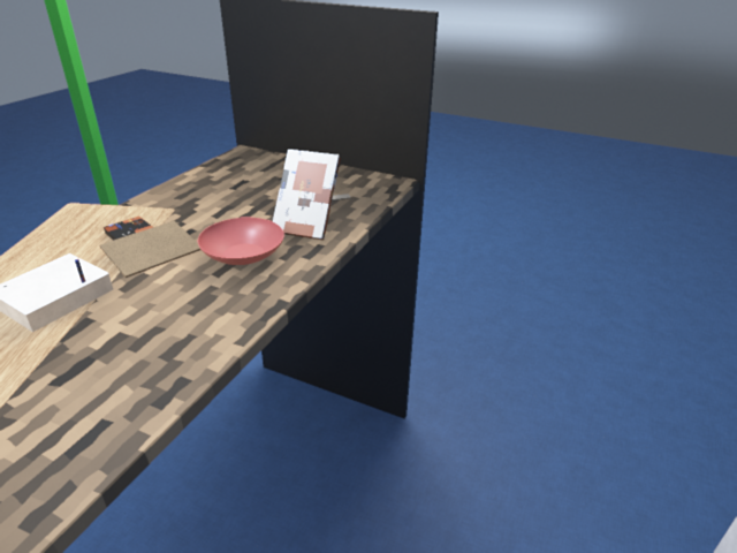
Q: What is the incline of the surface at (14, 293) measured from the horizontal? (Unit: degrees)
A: 0
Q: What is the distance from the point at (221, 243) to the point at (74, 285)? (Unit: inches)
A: 11.4
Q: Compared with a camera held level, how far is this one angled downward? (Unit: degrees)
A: 33
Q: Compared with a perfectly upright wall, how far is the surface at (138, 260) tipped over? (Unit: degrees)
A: 81
